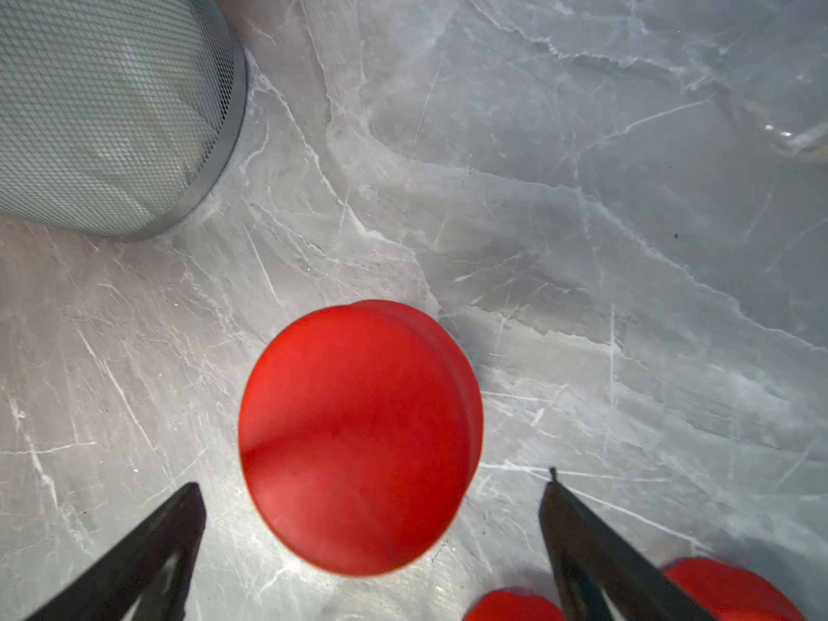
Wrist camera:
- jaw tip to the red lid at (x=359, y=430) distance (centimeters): 2.2
